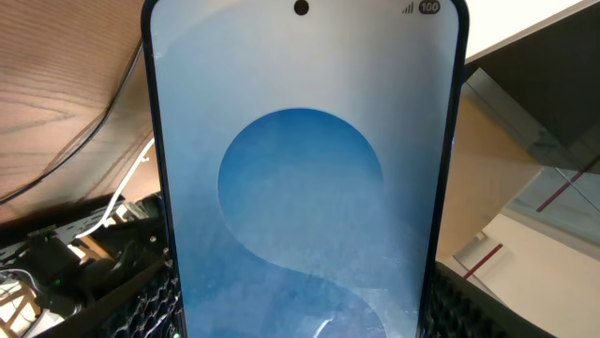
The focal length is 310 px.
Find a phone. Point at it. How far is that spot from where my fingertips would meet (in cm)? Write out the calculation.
Where the fingertips would meet: pixel (299, 277), depth ≈ 9.5 cm
Phone: pixel (305, 87), depth ≈ 7.9 cm
Forward = object depth − fingertip depth = 7.9 − 9.5 = -1.6 cm
Right of the fingertips ≈ 0.2 cm
Down from the fingertips ≈ -5.5 cm
Straight-line distance = √(forward² + right² + down²) = √((-1.6)² + 0.2² + (-5.5)²) = 5.7 cm
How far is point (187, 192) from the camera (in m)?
0.086
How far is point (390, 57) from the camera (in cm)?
7.6
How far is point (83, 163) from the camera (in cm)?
44.1
